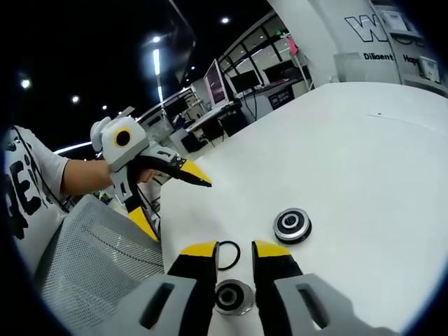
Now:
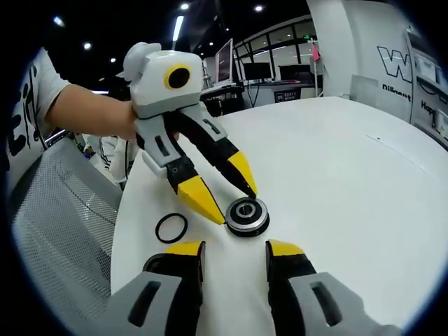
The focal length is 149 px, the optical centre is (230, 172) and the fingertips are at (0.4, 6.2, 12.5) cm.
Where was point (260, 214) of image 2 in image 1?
[303, 222]
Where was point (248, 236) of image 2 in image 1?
[296, 243]
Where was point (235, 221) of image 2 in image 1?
[283, 232]
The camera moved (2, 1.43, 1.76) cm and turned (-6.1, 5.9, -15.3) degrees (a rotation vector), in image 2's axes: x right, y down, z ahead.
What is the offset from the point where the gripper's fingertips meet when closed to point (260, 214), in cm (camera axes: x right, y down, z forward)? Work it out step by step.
Same point in image 1: (303, 222)
Lens distortion: too large to triangulate
Depth ≈ 13.7 cm
Right of the camera ≈ 2.9 cm
Down from the camera ≈ 4.1 cm
From the fingertips = (right, down, depth) - fingertips = (2.9, 4.1, 13.7) - (0.4, 6.2, 12.5) = (2.5, -2.1, 1.2) cm
Between the fingers? no
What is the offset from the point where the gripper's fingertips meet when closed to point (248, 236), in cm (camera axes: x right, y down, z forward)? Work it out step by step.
Same point in image 1: (296, 243)
Lens distortion: too large to triangulate
Depth ≈ 13.4 cm
Right of the camera ≈ 1.7 cm
Down from the camera ≈ 6.3 cm
From the fingertips = (right, down, depth) - fingertips = (1.7, 6.3, 13.4) - (0.4, 6.2, 12.5) = (1.3, 0.1, 0.9) cm
Between the fingers? maybe
